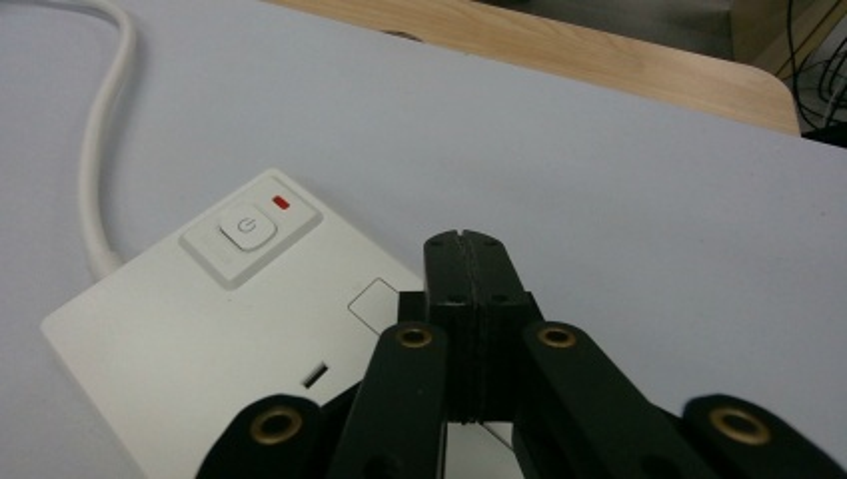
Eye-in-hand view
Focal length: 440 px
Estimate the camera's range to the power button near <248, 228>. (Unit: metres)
~0.139 m
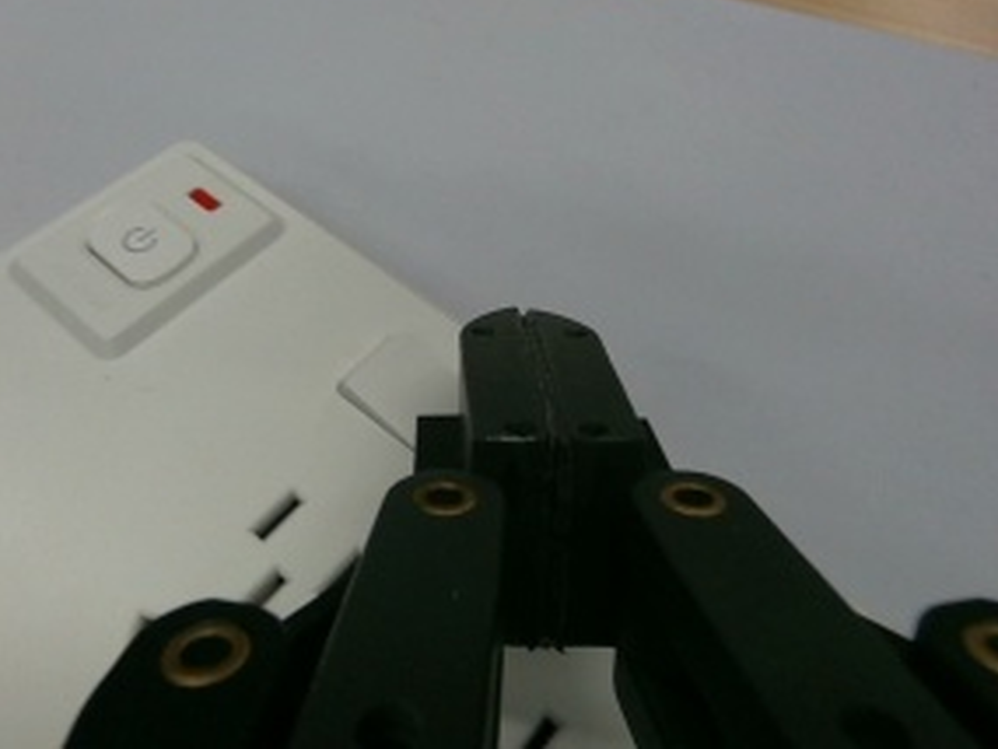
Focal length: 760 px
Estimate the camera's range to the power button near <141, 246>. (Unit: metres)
~0.127 m
